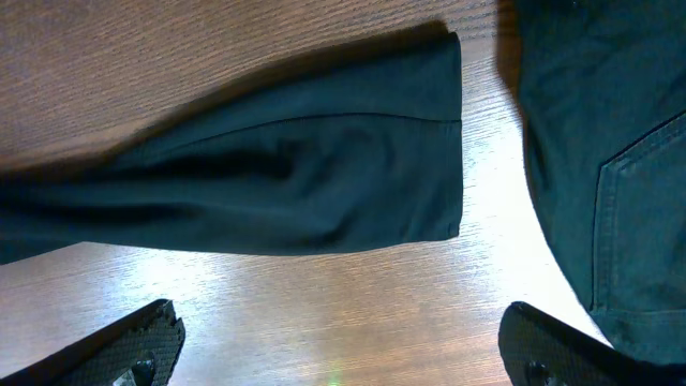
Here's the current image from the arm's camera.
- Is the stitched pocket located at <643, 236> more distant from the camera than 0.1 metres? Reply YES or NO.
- YES
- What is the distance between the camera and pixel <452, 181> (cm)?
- 21.5 centimetres
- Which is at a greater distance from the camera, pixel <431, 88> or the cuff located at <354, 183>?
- the cuff located at <354, 183>
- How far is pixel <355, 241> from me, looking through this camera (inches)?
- 9.4 inches
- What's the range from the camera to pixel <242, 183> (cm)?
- 21.9 centimetres
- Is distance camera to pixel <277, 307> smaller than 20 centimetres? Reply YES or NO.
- NO
